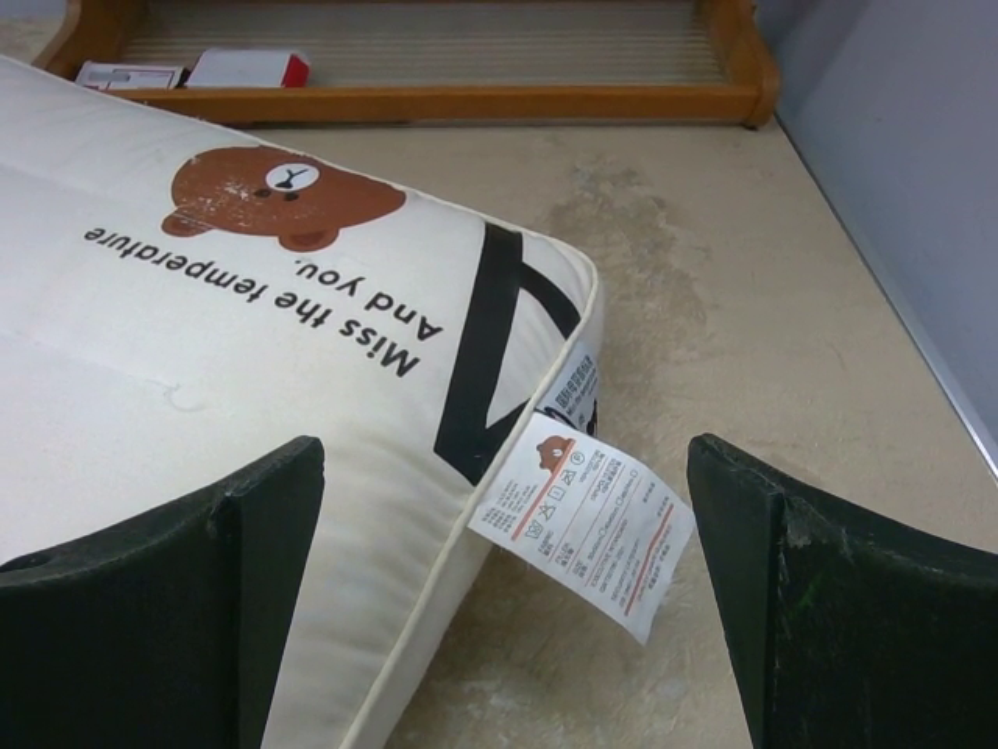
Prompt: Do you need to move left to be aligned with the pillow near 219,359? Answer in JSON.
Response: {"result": true}

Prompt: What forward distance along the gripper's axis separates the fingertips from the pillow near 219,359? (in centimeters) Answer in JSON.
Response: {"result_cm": 4.6}

